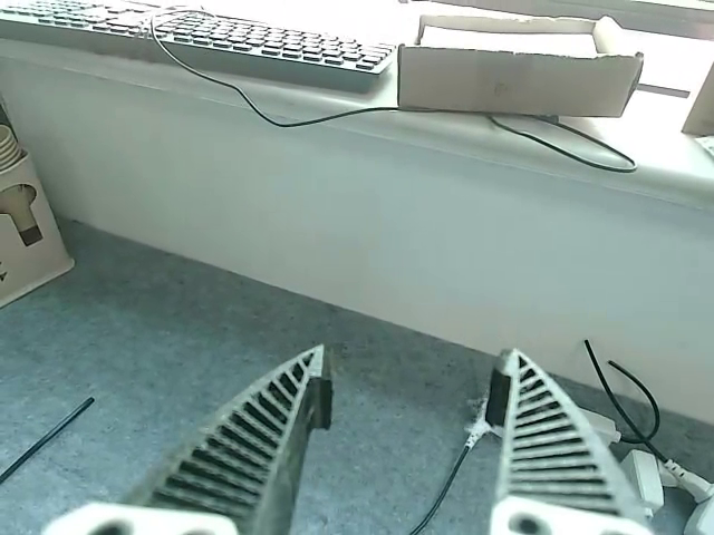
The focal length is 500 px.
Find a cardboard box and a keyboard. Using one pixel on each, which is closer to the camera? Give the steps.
Cardboard box: at (519, 78), depth ≈ 39.0 cm
Keyboard: at (224, 38), depth ≈ 46.9 cm
Comparison: 39.0 < 46.9
Closer to the camera: cardboard box
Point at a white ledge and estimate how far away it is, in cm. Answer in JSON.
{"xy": [336, 223], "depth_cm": 54.5}
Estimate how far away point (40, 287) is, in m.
0.628
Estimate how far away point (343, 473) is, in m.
0.449
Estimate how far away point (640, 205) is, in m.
0.406
